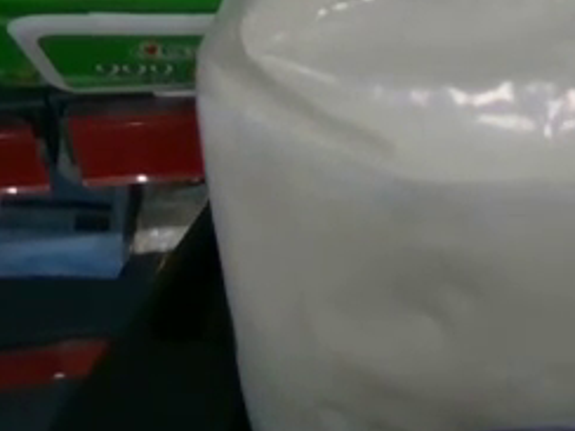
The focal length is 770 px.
Q: Verify: the point at (151, 76) has smaller depth from the camera than the point at (166, 231).
A: Yes
Q: Need depth of the point at (121, 151) from the camera.
A: 39.7 centimeters
Q: When you look at this picture and think about how far things are from the camera, which would you say is nearer, the point at (71, 97) or the point at (50, 297)?
A: The point at (71, 97)
Q: the point at (31, 319) further than 200 centimeters from cam
A: No
